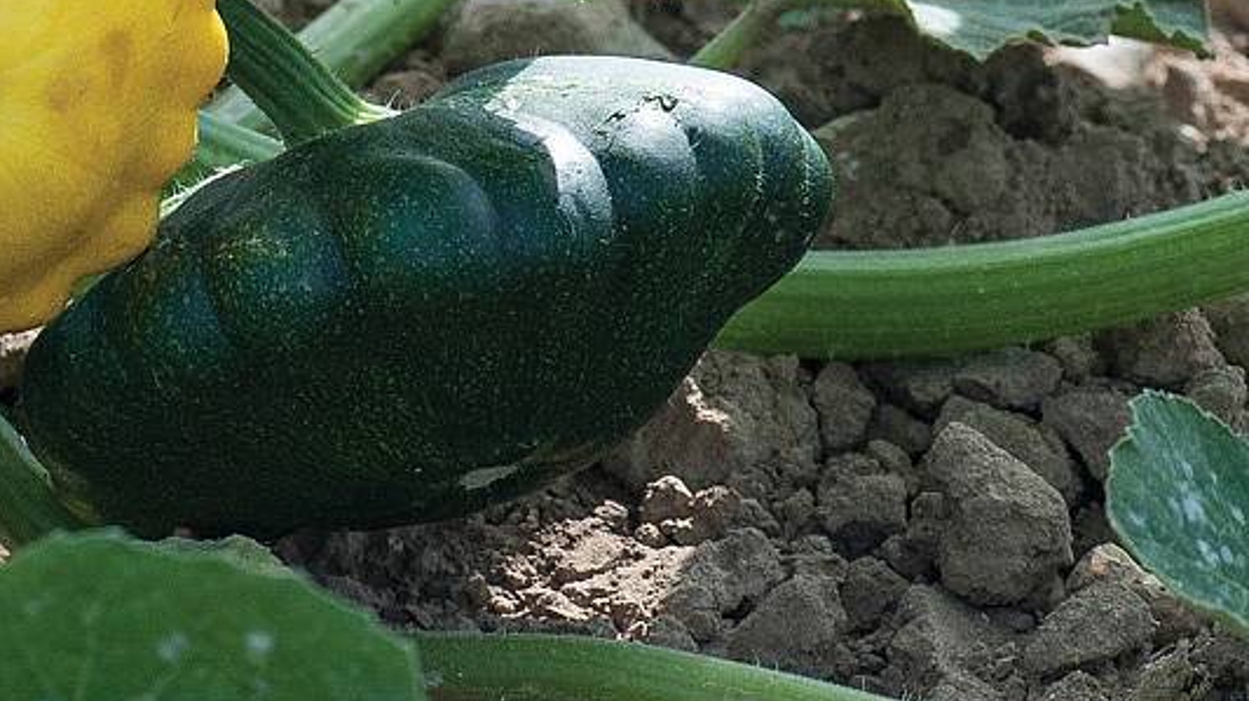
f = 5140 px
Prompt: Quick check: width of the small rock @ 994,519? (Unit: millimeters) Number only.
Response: 20

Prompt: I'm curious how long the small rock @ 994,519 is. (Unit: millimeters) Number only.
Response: 30

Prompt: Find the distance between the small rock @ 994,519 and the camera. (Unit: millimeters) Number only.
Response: 818

